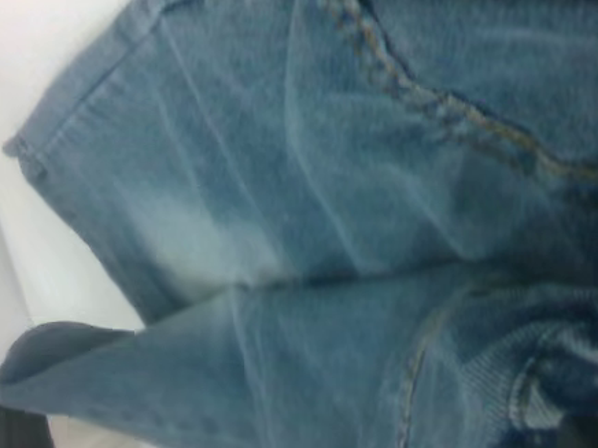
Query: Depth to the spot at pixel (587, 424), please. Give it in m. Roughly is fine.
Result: Roughly 0.11 m from the viewpoint.
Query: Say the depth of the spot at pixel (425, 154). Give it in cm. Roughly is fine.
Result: I'd estimate 20 cm.
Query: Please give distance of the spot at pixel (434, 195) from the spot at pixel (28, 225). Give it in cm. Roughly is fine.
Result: About 49 cm apart.
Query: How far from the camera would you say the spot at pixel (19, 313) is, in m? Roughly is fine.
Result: Its depth is about 0.93 m.
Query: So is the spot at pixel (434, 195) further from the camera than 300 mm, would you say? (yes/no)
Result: no
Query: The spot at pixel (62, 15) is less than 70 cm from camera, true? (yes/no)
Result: yes
